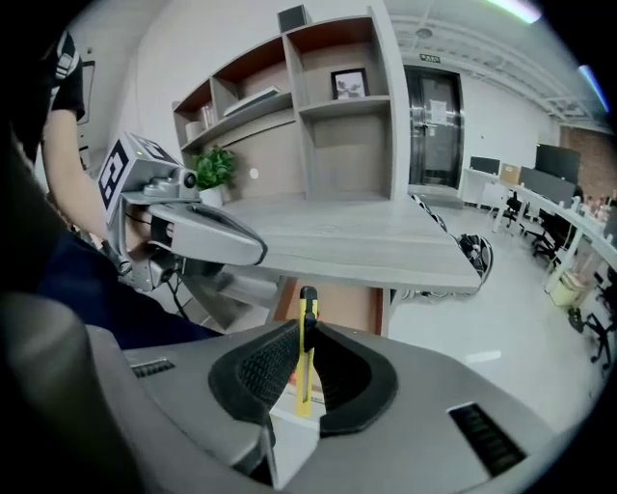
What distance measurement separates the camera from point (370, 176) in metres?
0.46

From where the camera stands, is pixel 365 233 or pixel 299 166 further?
pixel 299 166

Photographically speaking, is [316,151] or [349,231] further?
[316,151]

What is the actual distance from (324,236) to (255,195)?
563mm

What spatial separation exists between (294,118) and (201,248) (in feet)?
1.83

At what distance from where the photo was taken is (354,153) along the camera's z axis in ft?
1.45

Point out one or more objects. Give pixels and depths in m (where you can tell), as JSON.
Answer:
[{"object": "open drawer", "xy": [337, 308], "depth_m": 0.266}, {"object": "yellow utility knife", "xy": [306, 360]}]

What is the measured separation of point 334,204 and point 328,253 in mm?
231

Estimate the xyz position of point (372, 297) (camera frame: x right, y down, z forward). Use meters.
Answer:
(0.124, 0.099, 0.261)

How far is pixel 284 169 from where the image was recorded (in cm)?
55.1

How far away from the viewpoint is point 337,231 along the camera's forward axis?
0.25 meters

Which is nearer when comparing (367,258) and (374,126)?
(367,258)

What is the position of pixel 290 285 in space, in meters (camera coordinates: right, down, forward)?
(-0.037, 0.078, 0.289)

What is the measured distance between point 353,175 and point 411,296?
0.82 meters

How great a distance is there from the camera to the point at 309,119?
387 mm

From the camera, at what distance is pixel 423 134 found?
1788 mm

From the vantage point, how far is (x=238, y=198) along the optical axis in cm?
71.0

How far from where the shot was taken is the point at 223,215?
0.15 m
